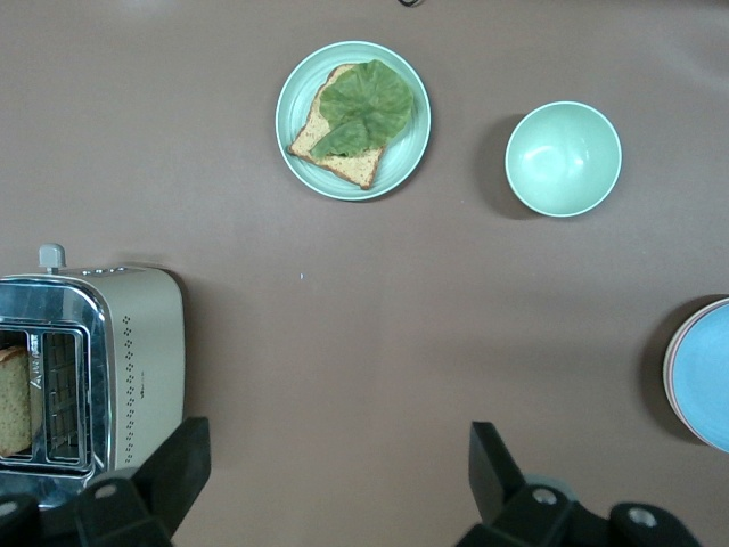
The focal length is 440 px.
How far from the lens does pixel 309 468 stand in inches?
24.67

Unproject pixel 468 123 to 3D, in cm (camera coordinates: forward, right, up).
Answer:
(57.3, 13.1, 20.2)

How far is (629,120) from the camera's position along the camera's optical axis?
560mm

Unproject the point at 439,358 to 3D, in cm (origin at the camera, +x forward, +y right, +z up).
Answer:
(60.1, 9.7, -10.9)

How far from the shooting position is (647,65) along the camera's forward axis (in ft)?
1.82

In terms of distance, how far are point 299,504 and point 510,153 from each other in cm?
55.9

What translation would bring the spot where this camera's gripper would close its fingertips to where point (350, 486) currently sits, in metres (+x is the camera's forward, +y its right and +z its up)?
(0.460, -0.015, -0.232)

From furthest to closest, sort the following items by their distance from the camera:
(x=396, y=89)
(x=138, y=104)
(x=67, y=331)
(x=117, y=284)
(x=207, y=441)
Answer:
(x=138, y=104), (x=396, y=89), (x=117, y=284), (x=67, y=331), (x=207, y=441)

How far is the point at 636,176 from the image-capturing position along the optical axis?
1.854ft

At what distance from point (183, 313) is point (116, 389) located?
0.554 ft

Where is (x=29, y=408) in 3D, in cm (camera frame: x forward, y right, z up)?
(47.1, -36.5, -14.0)

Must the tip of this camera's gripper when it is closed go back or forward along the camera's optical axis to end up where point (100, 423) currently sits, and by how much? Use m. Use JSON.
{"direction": "forward", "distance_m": 0.296}

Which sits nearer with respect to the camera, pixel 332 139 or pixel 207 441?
pixel 207 441

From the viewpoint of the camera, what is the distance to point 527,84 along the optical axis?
1.853ft

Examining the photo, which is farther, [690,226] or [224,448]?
[224,448]

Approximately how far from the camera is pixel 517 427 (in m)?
0.60

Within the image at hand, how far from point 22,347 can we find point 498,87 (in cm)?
63.3

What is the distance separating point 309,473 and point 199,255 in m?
0.34

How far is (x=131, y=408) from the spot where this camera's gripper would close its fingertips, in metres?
0.42

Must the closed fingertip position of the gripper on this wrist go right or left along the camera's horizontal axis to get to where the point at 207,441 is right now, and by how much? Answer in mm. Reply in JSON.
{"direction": "left", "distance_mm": 45}

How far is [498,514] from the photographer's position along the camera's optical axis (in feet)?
0.34

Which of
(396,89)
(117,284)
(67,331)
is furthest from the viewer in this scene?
(396,89)

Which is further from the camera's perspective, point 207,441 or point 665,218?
point 665,218

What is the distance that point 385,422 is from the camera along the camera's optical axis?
2.011ft

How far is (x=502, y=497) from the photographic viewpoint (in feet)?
0.37

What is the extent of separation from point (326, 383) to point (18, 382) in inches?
13.66

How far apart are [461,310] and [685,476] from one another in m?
0.37
